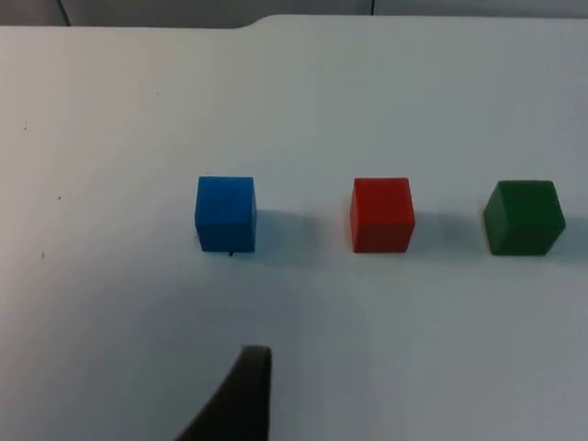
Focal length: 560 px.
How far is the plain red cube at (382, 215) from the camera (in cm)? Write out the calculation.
Real size ≈ 6.7 cm
Edges: (382, 178), (382, 252)
Size in the image = 252 - 178 = 74 px
Distance from the camera = focal length × real size / size in the image = 560 × 6.7 / 74 = 50.7 cm
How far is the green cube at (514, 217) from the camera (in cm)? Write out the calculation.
Real size ≈ 7.0 cm
Edges: (483, 217), (563, 217)
Size in the image = 563 - 483 = 80 px
Distance from the camera = focal length × real size / size in the image = 560 × 7.0 / 80 = 49.0 cm
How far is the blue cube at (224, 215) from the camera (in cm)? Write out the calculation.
Real size ≈ 6.8 cm
Edges: (224, 251), (226, 177)
Size in the image = √((226 - 224)² + (251 - 177)²) = 74 px
Distance from the camera = focal length × real size / size in the image = 560 × 6.8 / 74 = 51.5 cm
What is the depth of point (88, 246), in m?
0.528
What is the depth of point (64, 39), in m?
0.683
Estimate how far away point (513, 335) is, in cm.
47.9
